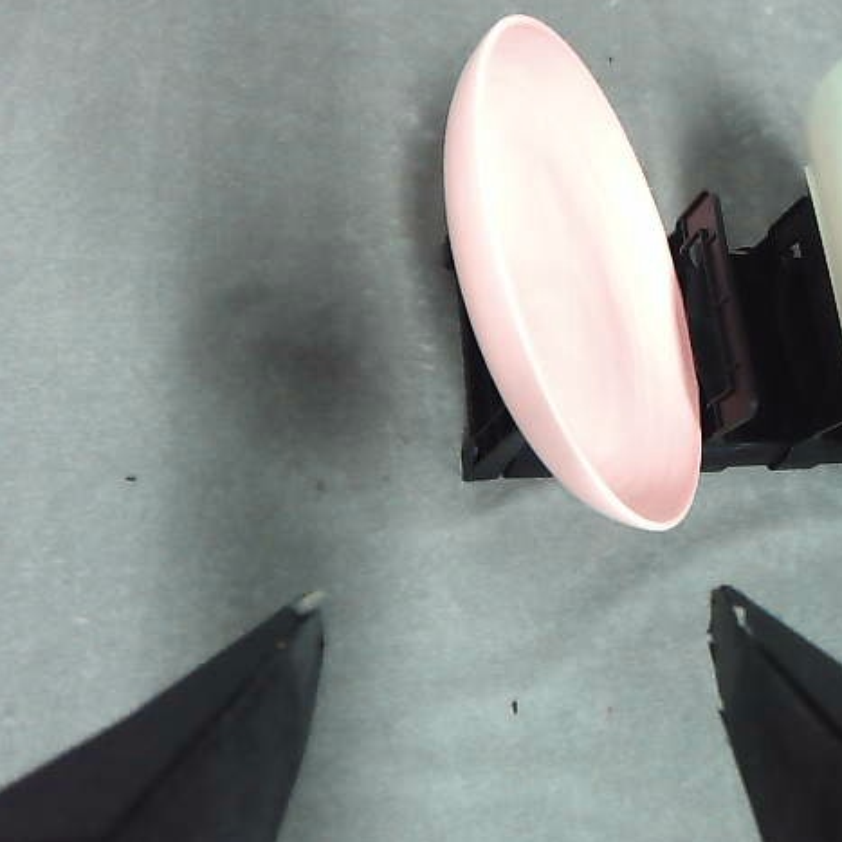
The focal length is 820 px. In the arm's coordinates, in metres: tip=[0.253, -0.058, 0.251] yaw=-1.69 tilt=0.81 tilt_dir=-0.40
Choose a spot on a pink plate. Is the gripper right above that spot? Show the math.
Pink plate: pixel (568, 276)
Spot straight below the gripper: (362, 719)
Gap right in the picture ≈ 0.062 m
Gap up in the picture ≈ 0.164 m
Picture right, in the arm's axes = (cos(yaw), sin(yaw)) = (cos(-1.69), sin(-1.69)) = (-0.119, -0.993)
Picture up, in the arm's axes = (-sin(yaw), cos(yaw)) = (0.993, -0.119)
Move = gap right · picture right + gap up · picture up = 0.062 · (-0.119, -0.993) + 0.164 · (0.993, -0.119) = (0.155, -0.081) m
New position = tip + move = (0.253, -0.058) + (0.155, -0.081) = (0.408, -0.139) m
Length of the move = √(0.155² + (-0.081)²) = 0.175 m
Lined up (within 0.02 m)? 0.175 ≥ 0.02, so no
